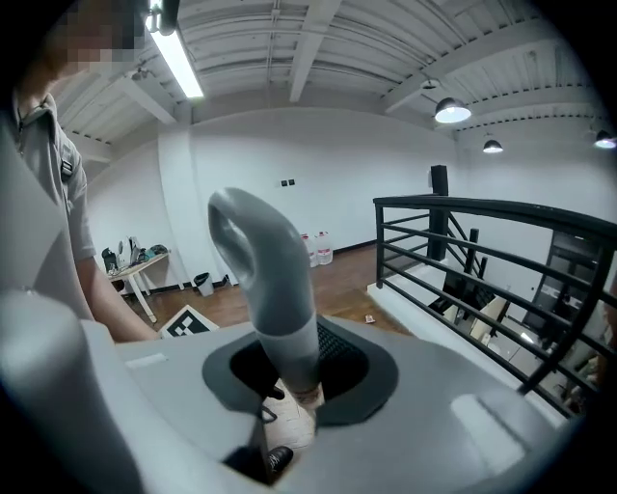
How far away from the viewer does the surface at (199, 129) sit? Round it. 5 ft.
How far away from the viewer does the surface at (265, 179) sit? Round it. 7 ft.
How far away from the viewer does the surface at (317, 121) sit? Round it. 7 ft.
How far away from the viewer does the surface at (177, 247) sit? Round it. 6 ft.
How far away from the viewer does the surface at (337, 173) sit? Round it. 8 ft.
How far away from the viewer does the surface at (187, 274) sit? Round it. 7 ft.
